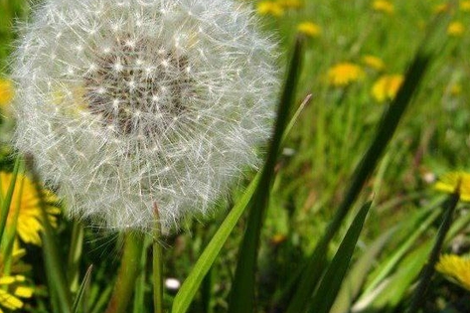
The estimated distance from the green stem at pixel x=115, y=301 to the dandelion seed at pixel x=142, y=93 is 39 mm.
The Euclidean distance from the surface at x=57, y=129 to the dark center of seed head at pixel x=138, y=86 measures 18 mm.
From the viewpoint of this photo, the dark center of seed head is 134 mm away.
